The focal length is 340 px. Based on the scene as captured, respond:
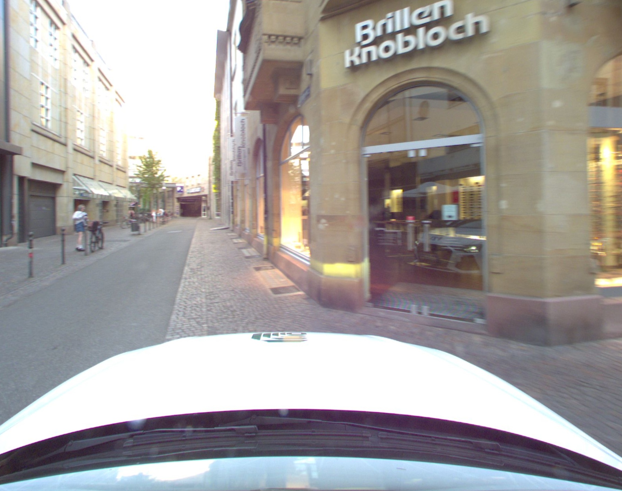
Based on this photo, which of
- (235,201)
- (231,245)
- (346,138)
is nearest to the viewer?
(346,138)

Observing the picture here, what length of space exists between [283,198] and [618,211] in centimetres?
613

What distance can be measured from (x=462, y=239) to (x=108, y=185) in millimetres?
31929

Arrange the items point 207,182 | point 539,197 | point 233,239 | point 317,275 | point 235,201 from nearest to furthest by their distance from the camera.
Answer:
point 539,197
point 317,275
point 233,239
point 235,201
point 207,182

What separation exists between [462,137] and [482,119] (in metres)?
0.30

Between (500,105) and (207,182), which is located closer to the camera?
(500,105)

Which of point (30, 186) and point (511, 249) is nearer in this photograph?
point (511, 249)

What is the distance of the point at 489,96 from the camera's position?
3928 mm

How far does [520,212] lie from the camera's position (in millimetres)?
3950

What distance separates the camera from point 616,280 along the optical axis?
4630mm

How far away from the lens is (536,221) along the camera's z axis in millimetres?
3892

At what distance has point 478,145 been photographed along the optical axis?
4.19 meters

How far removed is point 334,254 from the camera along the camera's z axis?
5010 millimetres

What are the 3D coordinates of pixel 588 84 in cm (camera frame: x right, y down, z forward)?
(310, -181, 398)

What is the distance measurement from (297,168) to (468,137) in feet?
16.6

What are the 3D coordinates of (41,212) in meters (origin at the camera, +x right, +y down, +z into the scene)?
(-15.16, -1.75, 17.19)

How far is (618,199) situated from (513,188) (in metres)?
1.90

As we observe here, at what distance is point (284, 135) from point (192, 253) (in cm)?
532

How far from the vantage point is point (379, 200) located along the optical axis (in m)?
23.0

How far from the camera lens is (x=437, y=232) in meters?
9.61

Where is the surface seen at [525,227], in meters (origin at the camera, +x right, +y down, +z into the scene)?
(2.30, -0.22, 3.94)

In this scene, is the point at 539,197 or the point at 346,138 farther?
the point at 346,138

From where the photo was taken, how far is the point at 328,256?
505 cm
